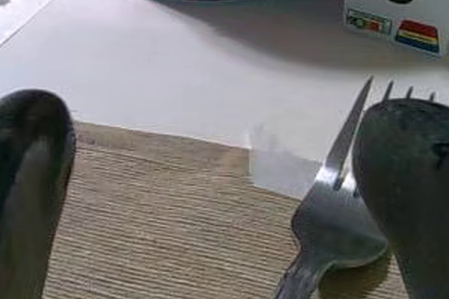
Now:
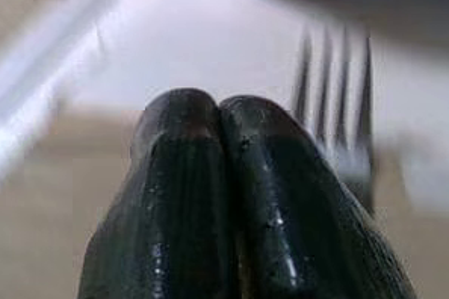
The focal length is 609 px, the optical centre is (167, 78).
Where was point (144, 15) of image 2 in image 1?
[32, 16]
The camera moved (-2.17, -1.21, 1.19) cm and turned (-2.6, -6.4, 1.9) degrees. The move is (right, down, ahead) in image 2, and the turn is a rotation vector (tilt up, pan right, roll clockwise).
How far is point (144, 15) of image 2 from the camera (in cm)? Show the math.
In image 1: (32, 16)
Lens distortion: small
Corrected for the turn = (32, 16) rotated by (2.6, 6.4, -1.9) degrees = (99, -7)
Shift in x = 99 − 144 = -45 px
Pixels from centre = 99 − 167 = -68 px
Depth = (focal length × move right − pixels from centre × move ahead) / shift = (609 × (-2.17) − (-68) × 1.19) / (-45) = (-1321.53 − (-80.92)) / (-45) = -1240.61 / (-45) = 27.6 cm
